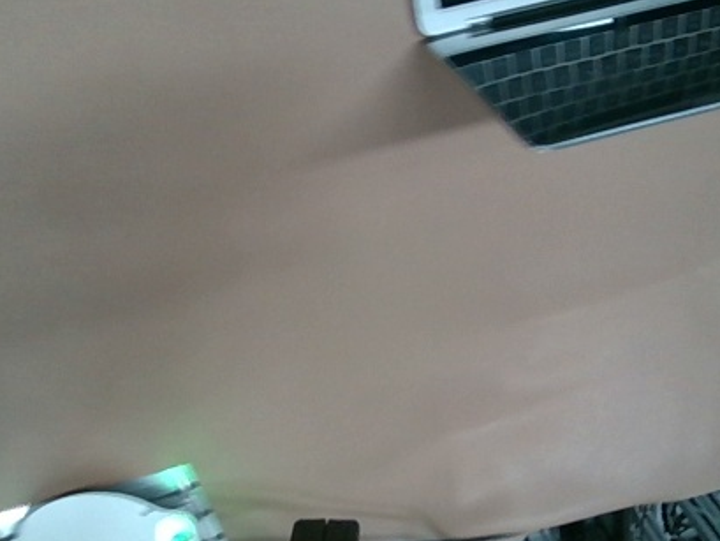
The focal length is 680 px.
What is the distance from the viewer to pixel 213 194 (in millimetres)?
506

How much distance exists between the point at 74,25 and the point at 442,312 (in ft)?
1.161

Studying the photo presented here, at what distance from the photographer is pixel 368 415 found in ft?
2.093

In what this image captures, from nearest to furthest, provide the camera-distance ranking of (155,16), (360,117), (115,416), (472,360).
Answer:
(155,16)
(360,117)
(115,416)
(472,360)

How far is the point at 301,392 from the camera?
0.611 metres

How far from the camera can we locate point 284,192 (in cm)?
51.5

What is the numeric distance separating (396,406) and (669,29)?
15.22 inches

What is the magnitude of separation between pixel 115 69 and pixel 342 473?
423mm

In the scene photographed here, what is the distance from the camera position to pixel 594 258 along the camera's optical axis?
0.594m

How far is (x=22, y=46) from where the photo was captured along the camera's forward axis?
436 mm

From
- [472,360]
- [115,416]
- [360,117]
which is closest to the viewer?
[360,117]

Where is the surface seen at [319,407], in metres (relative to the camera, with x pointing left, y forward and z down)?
(0.037, 0.624, 0.127)

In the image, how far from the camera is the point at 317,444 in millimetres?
646

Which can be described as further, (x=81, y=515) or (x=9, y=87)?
(x=81, y=515)

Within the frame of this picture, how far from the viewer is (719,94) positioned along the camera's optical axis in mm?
318

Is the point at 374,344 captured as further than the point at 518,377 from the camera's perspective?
No

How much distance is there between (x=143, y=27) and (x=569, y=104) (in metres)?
0.273

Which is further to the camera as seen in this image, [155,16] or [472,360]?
[472,360]

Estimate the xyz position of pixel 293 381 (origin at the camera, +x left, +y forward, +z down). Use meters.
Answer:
(0.059, 0.604, 0.099)

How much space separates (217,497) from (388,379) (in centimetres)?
20.9

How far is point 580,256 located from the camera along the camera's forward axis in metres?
0.590

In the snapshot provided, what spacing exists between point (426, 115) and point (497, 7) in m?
0.086

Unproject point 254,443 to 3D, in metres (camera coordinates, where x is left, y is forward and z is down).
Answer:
(0.098, 0.631, 0.161)
